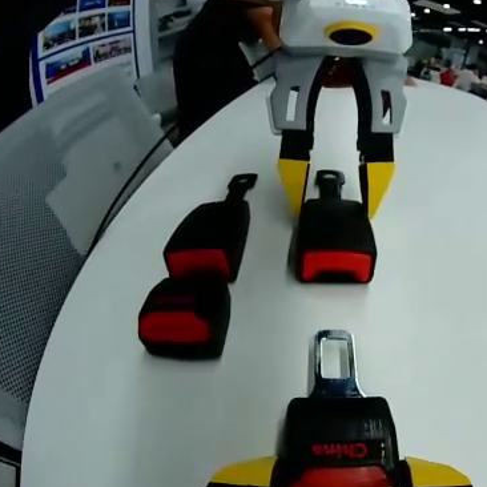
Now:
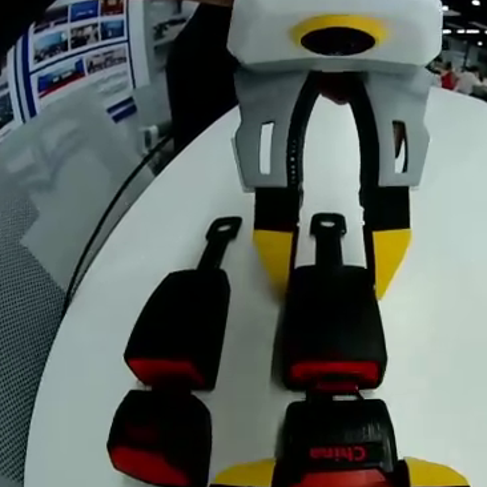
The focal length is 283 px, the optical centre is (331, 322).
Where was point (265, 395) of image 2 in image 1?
[277, 287]
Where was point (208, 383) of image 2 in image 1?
[231, 275]
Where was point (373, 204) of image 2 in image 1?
[367, 145]
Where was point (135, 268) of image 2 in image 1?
[163, 210]
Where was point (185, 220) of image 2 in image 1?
[208, 176]
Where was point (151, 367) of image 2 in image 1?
[185, 260]
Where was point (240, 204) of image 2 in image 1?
[256, 163]
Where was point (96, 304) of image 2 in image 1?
[126, 237]
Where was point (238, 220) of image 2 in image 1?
[254, 176]
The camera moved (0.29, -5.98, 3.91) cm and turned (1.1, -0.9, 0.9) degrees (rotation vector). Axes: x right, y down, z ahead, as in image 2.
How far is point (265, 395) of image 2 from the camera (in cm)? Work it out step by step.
In image 1: (277, 287)
Lens distortion: small
Without the rotation = (277, 287) rotated by (-1.1, 0.9, -0.9) degrees = (281, 293)
Parallax in y = 293 - 395 = -102 px
Pixels from centre = 293 - 322 = -29 px
Depth = (focal length * move down - pixels from centre * move ahead) / parallax = (283 * (-5.98) - (-29) * 3.91) / (-102) = (-1692.34 - (-113.39)) / (-102) = -1578.95 / (-102) = 15.5 cm
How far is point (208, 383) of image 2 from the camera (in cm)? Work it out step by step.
In image 1: (231, 275)
Lens distortion: too large to triangulate
Depth: about 13.8 cm
